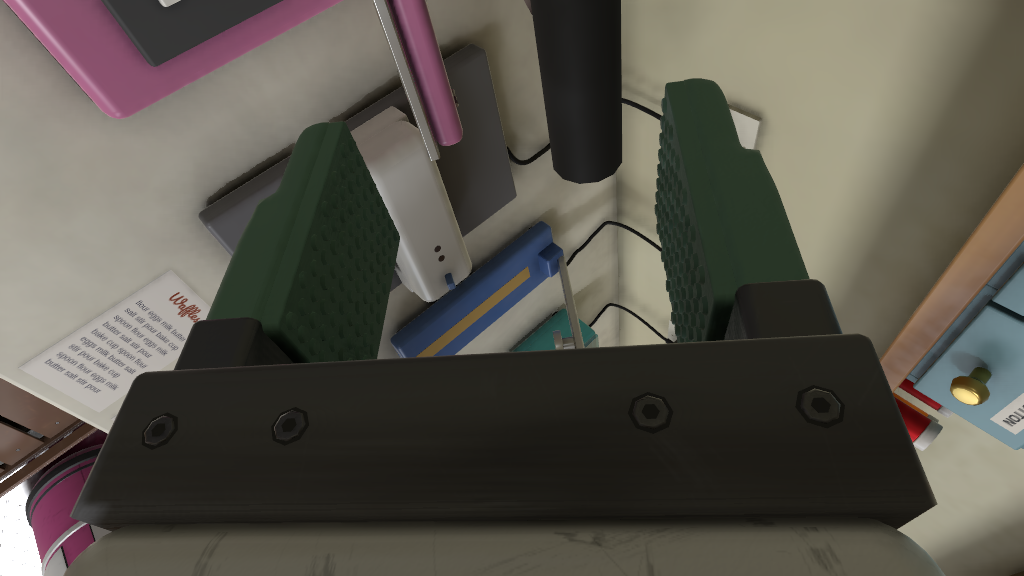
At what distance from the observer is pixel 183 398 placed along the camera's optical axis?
2.90 inches

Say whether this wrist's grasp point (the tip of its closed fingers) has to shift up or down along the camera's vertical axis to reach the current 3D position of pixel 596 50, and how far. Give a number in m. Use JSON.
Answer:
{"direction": "up", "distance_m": 0.036}

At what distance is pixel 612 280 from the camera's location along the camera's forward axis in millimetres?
1075

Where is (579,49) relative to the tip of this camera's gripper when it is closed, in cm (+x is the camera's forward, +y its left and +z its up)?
(1.9, -1.8, 3.6)

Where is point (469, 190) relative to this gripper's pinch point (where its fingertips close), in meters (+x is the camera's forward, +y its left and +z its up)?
(0.500, 0.048, 0.082)

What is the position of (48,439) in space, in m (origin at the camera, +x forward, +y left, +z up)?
(1.025, 0.849, -0.277)

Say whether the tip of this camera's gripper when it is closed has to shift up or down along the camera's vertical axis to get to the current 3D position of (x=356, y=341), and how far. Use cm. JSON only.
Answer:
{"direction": "down", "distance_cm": 3.8}

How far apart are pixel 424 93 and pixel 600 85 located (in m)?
0.096

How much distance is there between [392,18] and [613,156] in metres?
0.095

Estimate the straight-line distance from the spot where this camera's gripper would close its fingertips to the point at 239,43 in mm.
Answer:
344

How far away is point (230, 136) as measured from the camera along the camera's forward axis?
0.452m

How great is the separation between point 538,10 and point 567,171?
5.3cm

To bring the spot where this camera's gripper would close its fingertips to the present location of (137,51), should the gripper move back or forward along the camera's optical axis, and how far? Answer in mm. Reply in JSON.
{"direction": "forward", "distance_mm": 218}

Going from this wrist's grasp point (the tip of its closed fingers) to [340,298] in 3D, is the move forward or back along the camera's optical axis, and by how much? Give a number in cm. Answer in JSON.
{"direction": "back", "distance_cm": 1.8}

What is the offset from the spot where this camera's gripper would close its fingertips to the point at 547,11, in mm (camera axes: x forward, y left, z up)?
(13, -9, 43)

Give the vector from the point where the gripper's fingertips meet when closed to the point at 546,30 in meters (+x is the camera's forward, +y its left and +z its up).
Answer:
(0.018, -0.009, 0.040)

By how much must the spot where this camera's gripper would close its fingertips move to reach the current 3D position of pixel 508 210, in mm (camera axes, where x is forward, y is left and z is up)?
(615, 5, 76)

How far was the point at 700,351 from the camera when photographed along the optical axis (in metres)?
0.066

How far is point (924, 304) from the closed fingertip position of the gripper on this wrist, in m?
0.344

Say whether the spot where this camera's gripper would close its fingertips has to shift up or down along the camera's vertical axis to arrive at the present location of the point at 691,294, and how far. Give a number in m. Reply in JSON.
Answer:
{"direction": "down", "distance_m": 0.028}
